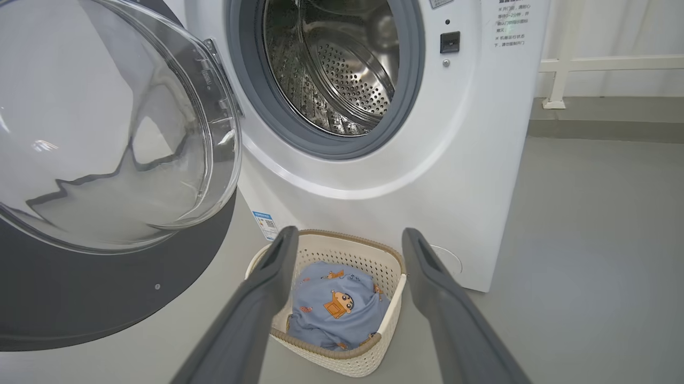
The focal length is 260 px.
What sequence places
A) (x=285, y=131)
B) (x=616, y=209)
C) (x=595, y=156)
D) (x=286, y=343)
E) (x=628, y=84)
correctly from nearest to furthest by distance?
(x=286, y=343)
(x=285, y=131)
(x=616, y=209)
(x=595, y=156)
(x=628, y=84)

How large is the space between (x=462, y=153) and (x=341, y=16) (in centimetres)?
49.2

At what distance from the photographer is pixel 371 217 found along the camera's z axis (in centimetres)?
50.3

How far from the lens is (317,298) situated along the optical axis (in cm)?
46.2

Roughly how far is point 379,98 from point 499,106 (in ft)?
1.460

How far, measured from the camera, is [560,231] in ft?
1.943

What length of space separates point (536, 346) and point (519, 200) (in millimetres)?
393

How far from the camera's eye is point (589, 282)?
19.06 inches

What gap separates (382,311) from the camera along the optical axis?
1.447 ft

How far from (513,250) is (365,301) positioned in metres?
0.374

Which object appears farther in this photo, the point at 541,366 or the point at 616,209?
the point at 616,209

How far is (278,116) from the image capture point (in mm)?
496

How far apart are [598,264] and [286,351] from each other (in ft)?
2.132

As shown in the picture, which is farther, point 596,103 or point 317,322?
point 596,103

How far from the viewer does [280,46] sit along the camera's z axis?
2.042 ft

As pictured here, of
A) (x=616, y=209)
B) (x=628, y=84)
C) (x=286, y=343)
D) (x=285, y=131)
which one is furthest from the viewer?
(x=628, y=84)

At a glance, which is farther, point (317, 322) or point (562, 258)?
point (562, 258)

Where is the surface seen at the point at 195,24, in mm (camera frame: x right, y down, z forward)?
(-243, -280, 421)

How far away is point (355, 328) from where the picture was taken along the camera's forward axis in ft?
1.353

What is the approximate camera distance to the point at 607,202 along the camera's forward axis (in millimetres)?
636

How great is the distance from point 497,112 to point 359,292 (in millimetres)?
339

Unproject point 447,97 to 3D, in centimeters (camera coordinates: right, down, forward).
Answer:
(13.5, -12.2, 33.2)

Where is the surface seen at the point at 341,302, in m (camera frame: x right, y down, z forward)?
(-0.001, 0.187, 0.443)
